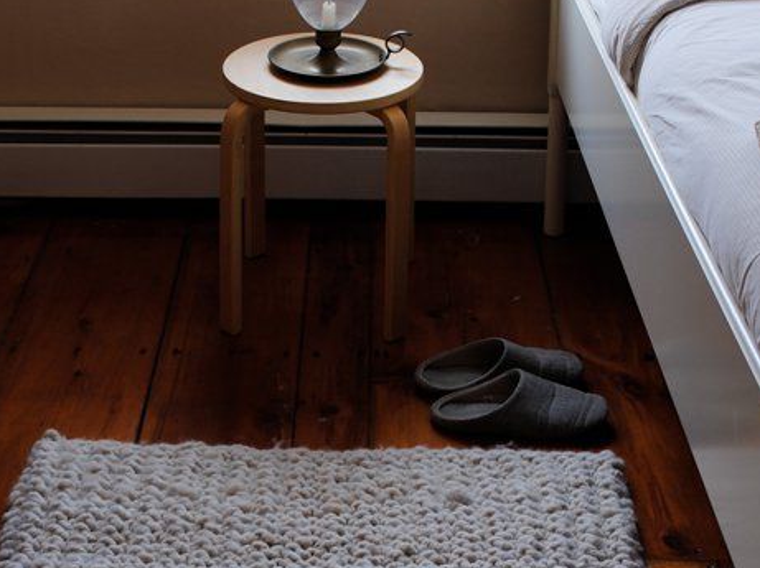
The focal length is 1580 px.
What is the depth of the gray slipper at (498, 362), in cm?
240.2
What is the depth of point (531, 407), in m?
2.262
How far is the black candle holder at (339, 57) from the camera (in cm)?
251.0
